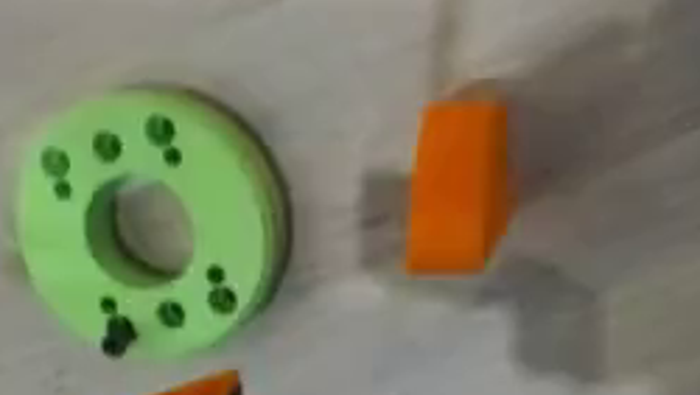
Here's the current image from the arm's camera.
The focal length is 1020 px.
how wide the green disc is? Use m.
=> roughly 0.090m
How far away from the viewer does the green disc sit? Use m.
=> roughly 0.330m
